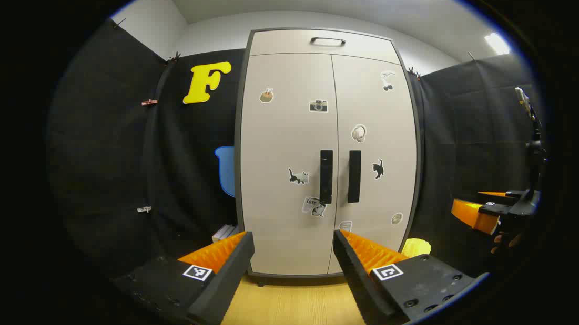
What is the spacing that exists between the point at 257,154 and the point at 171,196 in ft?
2.54

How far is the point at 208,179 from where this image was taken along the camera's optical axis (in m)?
0.85

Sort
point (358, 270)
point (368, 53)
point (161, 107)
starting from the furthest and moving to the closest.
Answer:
point (161, 107) > point (368, 53) > point (358, 270)

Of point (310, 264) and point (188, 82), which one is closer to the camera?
point (310, 264)

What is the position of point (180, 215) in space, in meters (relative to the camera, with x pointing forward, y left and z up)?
(0.824, 0.662, -0.375)

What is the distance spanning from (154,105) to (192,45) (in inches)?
24.85

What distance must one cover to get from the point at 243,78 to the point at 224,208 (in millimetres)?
762

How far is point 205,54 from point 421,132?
159.5 cm

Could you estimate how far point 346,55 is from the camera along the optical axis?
16.13 inches

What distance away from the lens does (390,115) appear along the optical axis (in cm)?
40.8

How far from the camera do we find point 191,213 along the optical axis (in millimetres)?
839

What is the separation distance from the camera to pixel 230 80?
83.0cm

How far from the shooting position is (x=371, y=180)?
0.42m

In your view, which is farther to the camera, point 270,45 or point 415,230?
point 415,230

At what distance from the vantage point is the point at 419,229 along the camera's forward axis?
836 millimetres

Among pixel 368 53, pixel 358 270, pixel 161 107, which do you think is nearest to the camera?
pixel 358 270

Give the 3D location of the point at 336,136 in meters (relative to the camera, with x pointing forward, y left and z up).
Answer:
(0.421, -0.122, 0.077)

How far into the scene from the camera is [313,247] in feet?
1.46

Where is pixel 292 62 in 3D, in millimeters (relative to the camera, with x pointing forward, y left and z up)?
(420, -6, 338)

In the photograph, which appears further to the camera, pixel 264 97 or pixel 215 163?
pixel 215 163

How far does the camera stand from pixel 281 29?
42.0 centimetres

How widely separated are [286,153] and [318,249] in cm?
34.5

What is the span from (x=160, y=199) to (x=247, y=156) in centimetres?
80.2
